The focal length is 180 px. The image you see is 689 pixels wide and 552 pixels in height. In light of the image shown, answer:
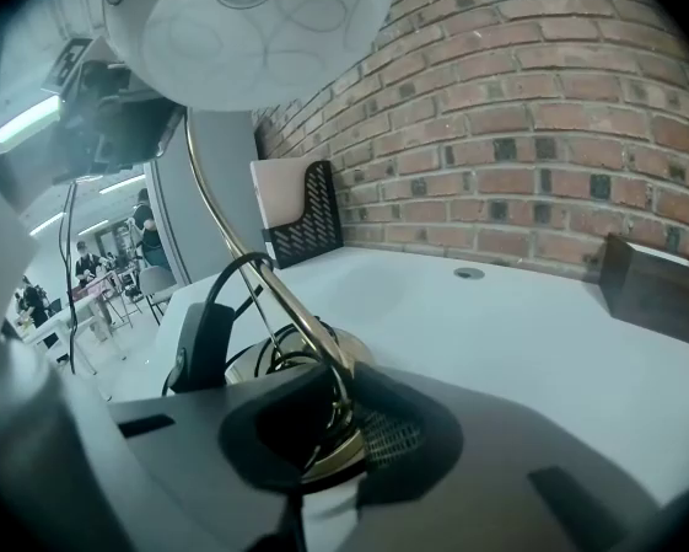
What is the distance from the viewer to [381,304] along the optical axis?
0.935 ft

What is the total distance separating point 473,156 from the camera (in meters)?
0.279

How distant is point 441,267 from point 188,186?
0.991 meters

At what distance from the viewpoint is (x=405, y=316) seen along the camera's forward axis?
245mm

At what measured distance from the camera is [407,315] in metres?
0.246

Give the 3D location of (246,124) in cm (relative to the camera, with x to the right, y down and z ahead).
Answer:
(-49.5, -76.0, 71.3)

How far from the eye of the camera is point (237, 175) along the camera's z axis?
755mm

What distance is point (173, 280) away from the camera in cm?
156.8

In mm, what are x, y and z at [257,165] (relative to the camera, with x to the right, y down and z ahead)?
(-249, -315, 454)

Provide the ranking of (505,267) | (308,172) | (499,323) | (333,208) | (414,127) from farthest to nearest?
(333,208) > (308,172) > (414,127) > (505,267) > (499,323)

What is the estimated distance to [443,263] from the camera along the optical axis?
1.230 feet

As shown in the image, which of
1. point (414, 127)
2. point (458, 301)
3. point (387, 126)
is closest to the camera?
point (458, 301)

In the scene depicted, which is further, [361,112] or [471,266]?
[361,112]

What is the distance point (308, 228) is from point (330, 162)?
23.7 cm

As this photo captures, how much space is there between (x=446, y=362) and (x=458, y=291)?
0.146 m

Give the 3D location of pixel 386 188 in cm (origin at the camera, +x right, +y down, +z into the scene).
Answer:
(11.0, -23.1, 45.8)

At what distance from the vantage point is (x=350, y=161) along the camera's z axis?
1.657ft

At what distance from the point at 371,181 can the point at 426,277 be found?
315 millimetres

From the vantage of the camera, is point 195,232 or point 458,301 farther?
point 195,232

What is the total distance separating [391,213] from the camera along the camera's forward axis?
47.8 cm

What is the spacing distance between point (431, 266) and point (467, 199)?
15.8 centimetres

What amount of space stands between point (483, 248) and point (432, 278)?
14.0 centimetres

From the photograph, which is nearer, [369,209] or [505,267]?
[505,267]
